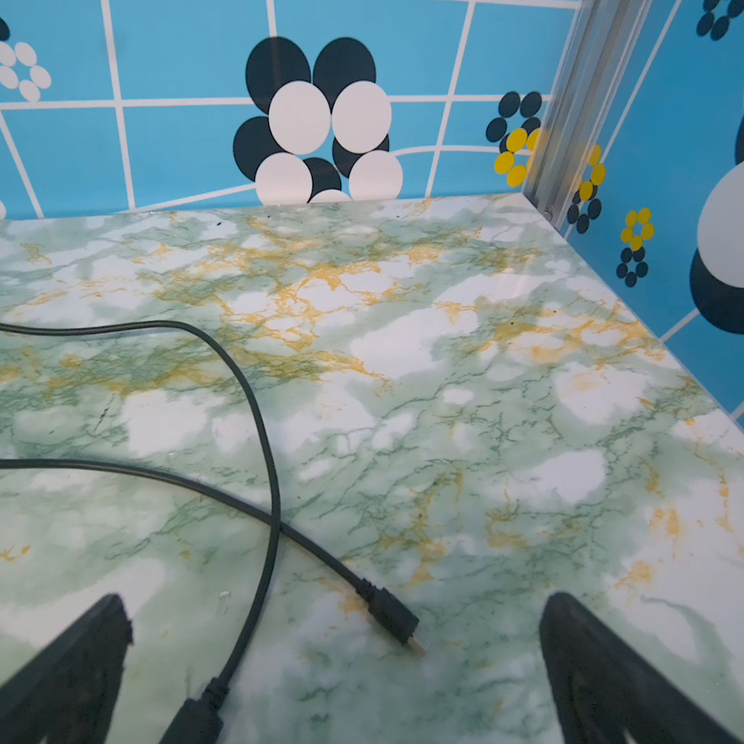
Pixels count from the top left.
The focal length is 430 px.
In this camera frame, is the black plug at (188, 742) above or below where the gripper is pointing, i.e. should it move up or down?
down
What distance separates the black plug at (188, 742) from the camera?
13.7 centimetres
If I wanted my jaws lined up with the black plug at (188, 742), how far would I slide sideways?
4.5 centimetres left
